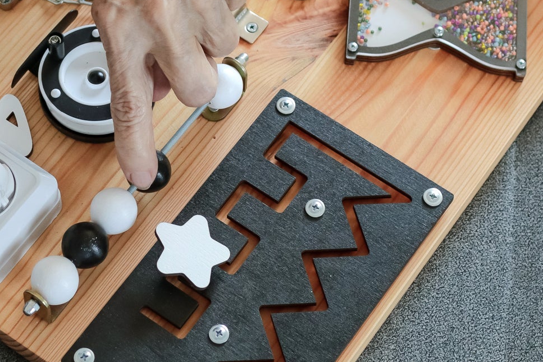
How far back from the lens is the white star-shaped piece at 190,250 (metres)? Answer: 0.831 m
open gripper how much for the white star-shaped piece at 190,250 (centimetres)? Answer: 3.9 cm
